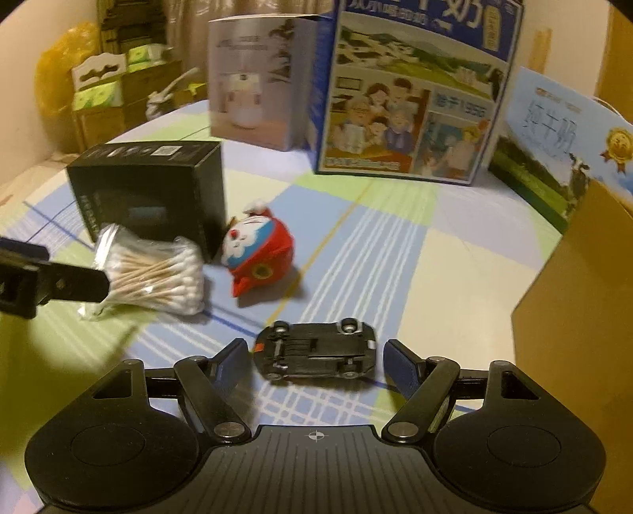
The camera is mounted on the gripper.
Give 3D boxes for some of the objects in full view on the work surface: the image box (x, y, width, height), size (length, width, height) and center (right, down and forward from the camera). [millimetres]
black toy car: [254, 318, 122, 63]; [57, 22, 38]; [-2, 49, 143] mm
red figurine toy: [222, 202, 72, 95]; [58, 40, 45]; [-43, -6, 192] mm

